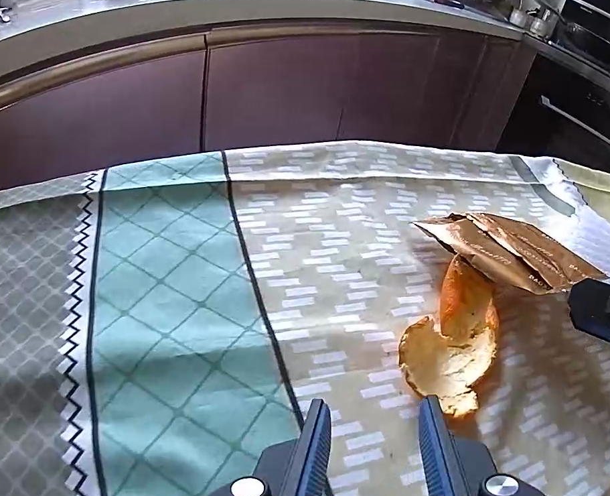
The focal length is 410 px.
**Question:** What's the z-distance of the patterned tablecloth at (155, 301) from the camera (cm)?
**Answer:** Estimated at 18.8 centimeters.

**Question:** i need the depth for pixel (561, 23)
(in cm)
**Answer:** About 136.0 centimeters.

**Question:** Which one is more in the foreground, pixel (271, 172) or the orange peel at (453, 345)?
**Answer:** The orange peel at (453, 345), it seems.

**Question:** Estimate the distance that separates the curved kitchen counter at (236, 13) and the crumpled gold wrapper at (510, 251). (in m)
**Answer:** 0.497 meters

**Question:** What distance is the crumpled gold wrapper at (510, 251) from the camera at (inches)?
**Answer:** The depth is 7.6 inches.

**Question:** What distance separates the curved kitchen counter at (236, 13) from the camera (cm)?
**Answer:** About 50.3 centimeters from the camera.

